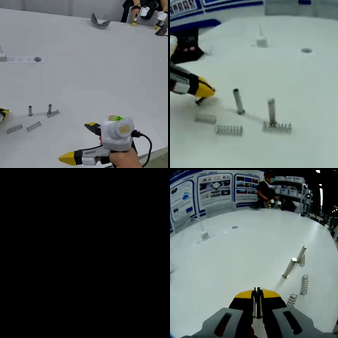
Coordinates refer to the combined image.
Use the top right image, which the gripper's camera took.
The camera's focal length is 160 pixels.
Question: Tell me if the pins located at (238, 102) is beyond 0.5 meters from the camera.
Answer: No.

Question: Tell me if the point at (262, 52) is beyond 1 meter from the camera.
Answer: No.

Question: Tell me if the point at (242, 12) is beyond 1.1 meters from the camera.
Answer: Yes.

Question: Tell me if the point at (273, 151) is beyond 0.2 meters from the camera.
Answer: Yes.

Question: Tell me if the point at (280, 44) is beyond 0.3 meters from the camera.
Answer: Yes.

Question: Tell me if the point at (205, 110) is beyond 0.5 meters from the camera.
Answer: No.

